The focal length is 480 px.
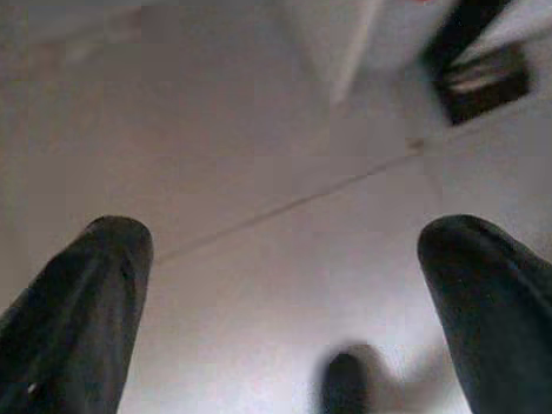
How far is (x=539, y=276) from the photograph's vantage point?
73 mm

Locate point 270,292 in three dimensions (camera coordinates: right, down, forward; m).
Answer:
(-0.009, 0.114, 0.640)

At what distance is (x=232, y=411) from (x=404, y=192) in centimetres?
36.8

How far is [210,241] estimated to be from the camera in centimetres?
65.0

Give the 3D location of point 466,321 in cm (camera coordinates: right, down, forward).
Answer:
(3.3, 2.0, 8.5)

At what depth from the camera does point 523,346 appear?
0.07 m

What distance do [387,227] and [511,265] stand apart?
0.57 metres

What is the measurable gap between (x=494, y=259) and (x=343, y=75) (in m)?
0.48

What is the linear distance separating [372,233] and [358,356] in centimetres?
16.2

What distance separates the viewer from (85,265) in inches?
2.88

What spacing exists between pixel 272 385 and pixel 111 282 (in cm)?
59.8

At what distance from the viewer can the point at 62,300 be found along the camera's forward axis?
0.215 ft

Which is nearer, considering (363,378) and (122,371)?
(122,371)

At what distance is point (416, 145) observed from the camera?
64.4cm

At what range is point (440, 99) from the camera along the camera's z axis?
642 millimetres

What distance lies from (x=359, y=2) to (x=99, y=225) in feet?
1.10

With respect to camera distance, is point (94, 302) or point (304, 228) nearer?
point (94, 302)

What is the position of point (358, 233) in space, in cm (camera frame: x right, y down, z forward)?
(10.8, 3.5, 63.9)

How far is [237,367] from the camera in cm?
63.3

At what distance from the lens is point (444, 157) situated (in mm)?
642

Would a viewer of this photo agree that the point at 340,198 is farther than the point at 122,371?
Yes
